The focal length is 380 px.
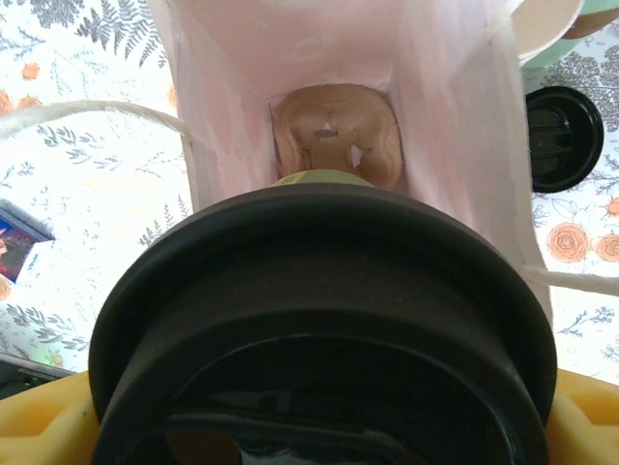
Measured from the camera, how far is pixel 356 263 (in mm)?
55

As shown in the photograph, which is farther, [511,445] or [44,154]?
[44,154]

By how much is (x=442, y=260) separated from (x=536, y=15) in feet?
0.75

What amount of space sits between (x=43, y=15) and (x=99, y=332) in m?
0.49

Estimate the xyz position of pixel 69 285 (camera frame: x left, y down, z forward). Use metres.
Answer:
(0.269, 0.059, 0.414)

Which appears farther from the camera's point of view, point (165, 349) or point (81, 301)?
point (81, 301)

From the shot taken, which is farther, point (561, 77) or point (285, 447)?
point (561, 77)

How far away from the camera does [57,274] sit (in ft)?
1.36

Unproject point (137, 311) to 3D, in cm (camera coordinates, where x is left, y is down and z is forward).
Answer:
(3.1, 1.4, 6.6)

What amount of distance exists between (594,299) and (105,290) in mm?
499

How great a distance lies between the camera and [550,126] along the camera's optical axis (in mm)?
335

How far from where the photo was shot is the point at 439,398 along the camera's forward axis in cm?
5.6

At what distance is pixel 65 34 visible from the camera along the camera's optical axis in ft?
1.31

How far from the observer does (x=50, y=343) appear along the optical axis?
1.376 ft

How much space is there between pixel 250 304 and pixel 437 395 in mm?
31

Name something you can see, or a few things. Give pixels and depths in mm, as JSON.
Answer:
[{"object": "loose black lid", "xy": [563, 136], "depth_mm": 336}]

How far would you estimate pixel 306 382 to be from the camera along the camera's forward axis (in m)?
0.06

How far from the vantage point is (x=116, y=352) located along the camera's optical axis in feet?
0.23
